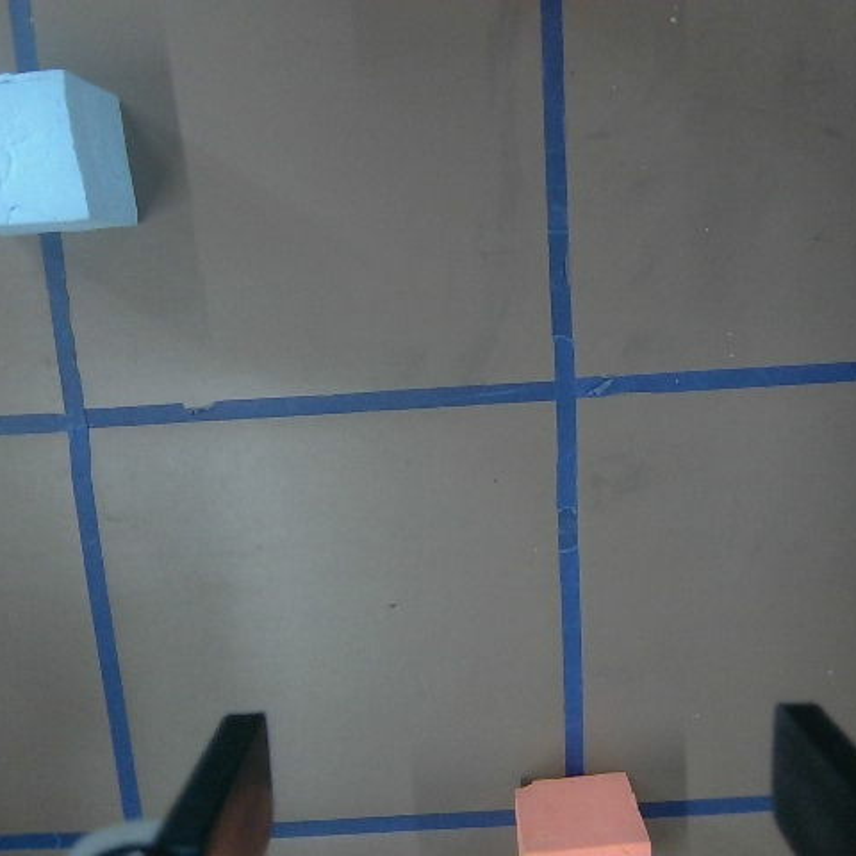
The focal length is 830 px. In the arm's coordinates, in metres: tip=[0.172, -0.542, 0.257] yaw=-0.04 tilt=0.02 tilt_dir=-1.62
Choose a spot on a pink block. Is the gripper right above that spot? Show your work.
Pink block: pixel (587, 815)
Where the gripper would land: (480, 472)
Gap right in the picture ~ 0.051 m
Gap up in the picture ~ -0.174 m
Picture right, in the arm's axes = (cos(yaw), sin(yaw)) = (cos(-0.04), sin(-0.04)) = (0.999, -0.040)
Picture up, in the arm's axes = (-sin(yaw), cos(yaw)) = (0.040, 0.999)
Move = gap right * picture right + gap up * picture up = 0.051 * (0.999, -0.040) + (-0.174) * (0.040, 0.999) = (0.044, -0.176) m
New position = tip + move = (0.172, -0.542) + (0.044, -0.176) = (0.216, -0.718) m
Length of the move = sqrt(0.044**2 + (-0.176)**2) = 0.181 m
Lined up (within 0.02 m)? 0.181 >= 0.02, so no
